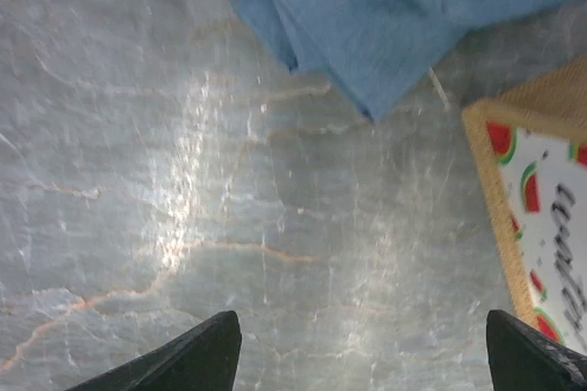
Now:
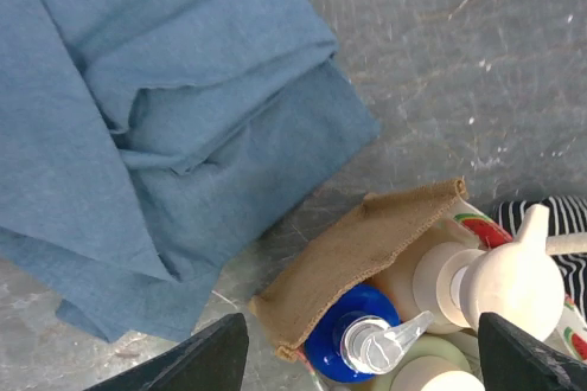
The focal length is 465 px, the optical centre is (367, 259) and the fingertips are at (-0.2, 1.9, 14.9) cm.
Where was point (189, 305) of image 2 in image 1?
[402, 70]
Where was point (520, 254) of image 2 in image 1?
out of view
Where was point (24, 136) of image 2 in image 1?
out of view
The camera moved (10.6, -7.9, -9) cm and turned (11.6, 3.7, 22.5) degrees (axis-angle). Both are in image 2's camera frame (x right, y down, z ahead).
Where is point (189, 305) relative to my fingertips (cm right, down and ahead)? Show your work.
Match in image 1: (402, 70)
Lens distortion: small
Corrected for the turn = (402, 70) rotated by (-11.6, -3.7, -22.5) degrees = (318, 177)
Parallax in x = 318 − 189 = 129 px
Pixels from centre = 318 − 367 = -49 px
Depth = (focal length × move right − pixels from centre × move ahead) ÷ parallax = (465 × 10.6 − (-49) × (-9)) ÷ 129 = (4929 − 441) ÷ 129 = 4488 ÷ 129 = 34.8 cm
Right of the camera ≈ -13.5 cm
Down from the camera ≈ 3.4 cm
Offset = (right, down, depth) − fingertips = (-13.5, 3.4, 34.8) − (-0.2, 1.9, 14.9) = (-13.3, 1.5, 19.9) cm
Would the fingertips close on that exact spot? no
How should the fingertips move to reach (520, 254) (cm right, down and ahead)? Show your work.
Match in image 1: out of view, so can't triangulate
Estimated depth ≈ 20.4 cm
Right of the camera = (x − centre x) × depth ÷ focal length = (520 − 367) × 20.4 ÷ 465 = 6.7 cm
Down from the camera = (y − centre y) × depth ÷ focal length = (254 − 259) × 20.4 ÷ 465 = -0.2 cm
Offset = (right, down, depth) − fingertips = (6.7, -0.2, 20.4) − (-0.2, 1.9, 14.9) = (6.9, -2.1, 5.5) cm
Would the fingertips close on that exact spot? no
